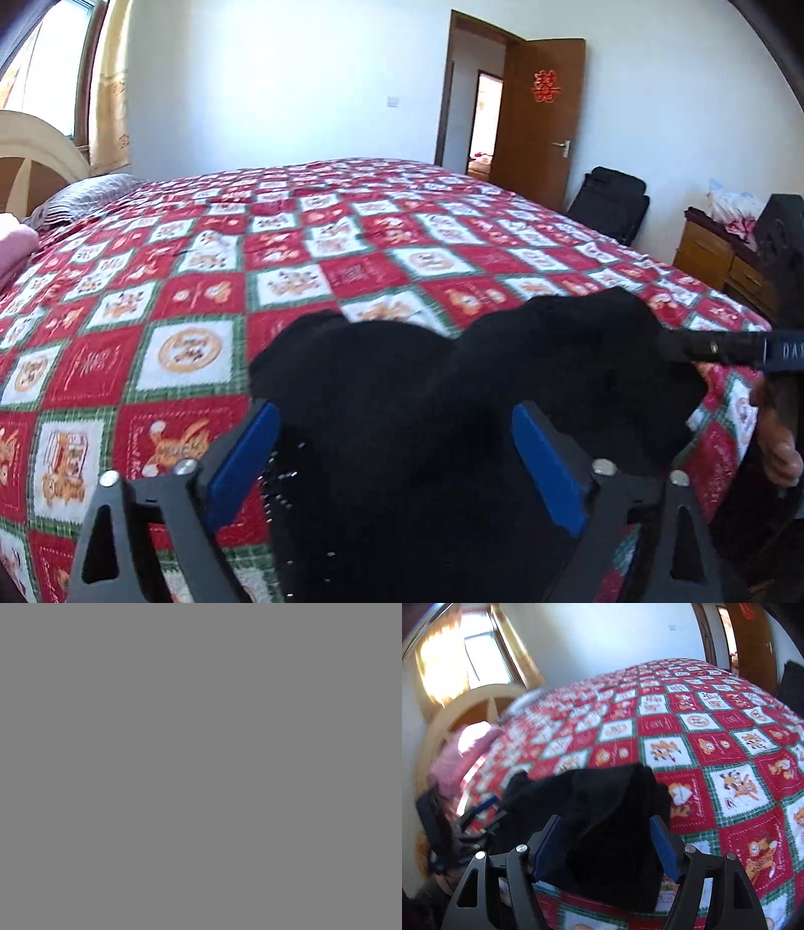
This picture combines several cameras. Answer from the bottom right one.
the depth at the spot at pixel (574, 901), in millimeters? The depth is 143 millimeters.
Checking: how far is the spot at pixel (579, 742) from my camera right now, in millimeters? The spot at pixel (579, 742) sits about 374 millimeters away.
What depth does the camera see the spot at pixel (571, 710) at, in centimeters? The depth is 60.9 centimeters.
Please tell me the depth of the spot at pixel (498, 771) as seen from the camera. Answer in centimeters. About 43.3 centimeters from the camera.
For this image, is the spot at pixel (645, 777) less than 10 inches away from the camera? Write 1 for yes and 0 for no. 1
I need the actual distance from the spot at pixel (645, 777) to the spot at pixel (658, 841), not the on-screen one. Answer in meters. Just about 0.073 meters.
